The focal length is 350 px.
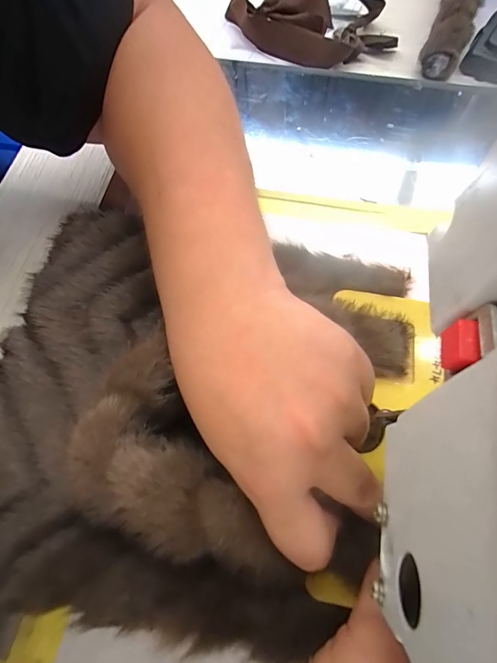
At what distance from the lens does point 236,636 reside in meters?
0.178

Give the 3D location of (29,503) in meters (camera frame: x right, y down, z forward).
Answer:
(-0.123, 0.096, 0.200)

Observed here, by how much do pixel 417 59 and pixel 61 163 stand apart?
39.2 centimetres

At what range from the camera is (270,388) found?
0.150m

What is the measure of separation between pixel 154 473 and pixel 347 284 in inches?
6.82

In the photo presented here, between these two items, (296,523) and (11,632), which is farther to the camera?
(11,632)

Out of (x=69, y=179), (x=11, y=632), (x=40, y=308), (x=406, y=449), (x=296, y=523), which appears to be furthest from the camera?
(x=69, y=179)

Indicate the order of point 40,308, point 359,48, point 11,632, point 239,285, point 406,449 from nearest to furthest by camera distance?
point 406,449, point 239,285, point 11,632, point 40,308, point 359,48

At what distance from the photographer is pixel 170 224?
0.598ft

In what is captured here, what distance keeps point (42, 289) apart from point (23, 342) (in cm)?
4.0

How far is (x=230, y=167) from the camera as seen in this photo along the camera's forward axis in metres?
0.203

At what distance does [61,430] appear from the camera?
21.3 cm

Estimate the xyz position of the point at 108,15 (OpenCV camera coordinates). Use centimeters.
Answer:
(-8.9, -20.0, 21.7)

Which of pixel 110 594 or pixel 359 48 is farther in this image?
pixel 359 48

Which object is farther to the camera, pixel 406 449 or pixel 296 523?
pixel 296 523

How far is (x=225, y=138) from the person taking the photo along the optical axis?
21.7 cm

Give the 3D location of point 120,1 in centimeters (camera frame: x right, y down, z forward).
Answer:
(-8.3, -21.4, 22.2)

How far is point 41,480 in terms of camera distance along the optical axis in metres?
0.204

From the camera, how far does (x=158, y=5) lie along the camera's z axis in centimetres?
23.9

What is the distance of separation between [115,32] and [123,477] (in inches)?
10.55

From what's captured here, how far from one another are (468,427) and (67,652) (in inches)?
8.91

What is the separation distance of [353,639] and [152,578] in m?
0.100

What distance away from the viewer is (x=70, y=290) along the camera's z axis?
0.249 metres
